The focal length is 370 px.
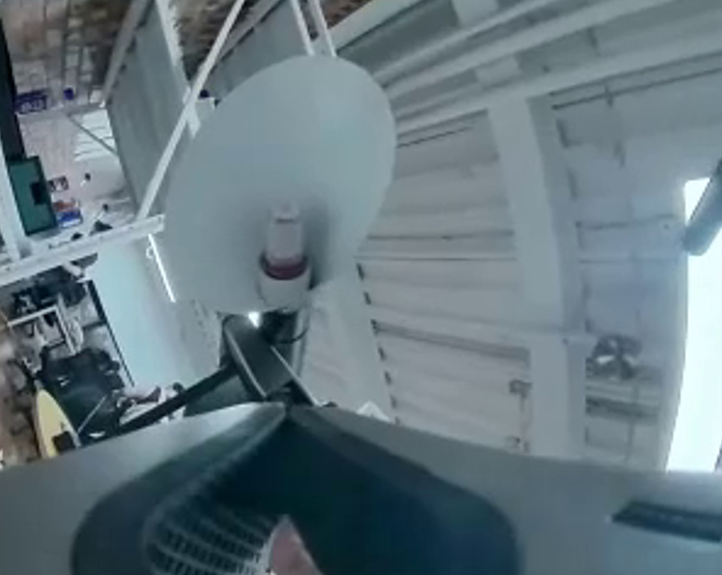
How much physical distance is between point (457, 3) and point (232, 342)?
67.60 inches

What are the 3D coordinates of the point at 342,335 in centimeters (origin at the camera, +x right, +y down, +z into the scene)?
(-15.0, 40.8, 319.4)

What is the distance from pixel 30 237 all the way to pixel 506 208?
2.16 meters

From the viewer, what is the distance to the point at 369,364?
3435mm

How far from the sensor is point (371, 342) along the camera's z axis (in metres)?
3.42

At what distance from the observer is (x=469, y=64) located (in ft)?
4.60

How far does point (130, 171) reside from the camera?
130.4cm

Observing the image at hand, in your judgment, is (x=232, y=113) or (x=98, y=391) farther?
(x=98, y=391)

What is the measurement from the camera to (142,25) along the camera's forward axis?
0.76m

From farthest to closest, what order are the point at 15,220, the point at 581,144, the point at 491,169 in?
the point at 491,169, the point at 581,144, the point at 15,220

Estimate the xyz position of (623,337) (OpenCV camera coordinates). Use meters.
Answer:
(1.098, 0.240, 1.467)

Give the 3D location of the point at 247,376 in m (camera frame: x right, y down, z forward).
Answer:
(-0.090, 0.075, 0.293)

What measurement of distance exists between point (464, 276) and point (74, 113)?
8.033 ft

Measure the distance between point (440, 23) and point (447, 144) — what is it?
0.71 meters

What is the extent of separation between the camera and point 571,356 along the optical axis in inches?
72.02

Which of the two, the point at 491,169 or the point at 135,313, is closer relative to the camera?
the point at 491,169

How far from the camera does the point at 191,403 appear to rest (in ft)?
0.98

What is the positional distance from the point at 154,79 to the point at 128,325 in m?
4.73

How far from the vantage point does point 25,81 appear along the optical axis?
84.8 centimetres

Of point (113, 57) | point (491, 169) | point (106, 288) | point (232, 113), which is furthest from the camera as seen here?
point (106, 288)

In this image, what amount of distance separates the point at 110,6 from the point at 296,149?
107.5 cm

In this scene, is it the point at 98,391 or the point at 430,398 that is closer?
the point at 430,398

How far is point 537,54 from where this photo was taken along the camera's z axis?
5.080 feet
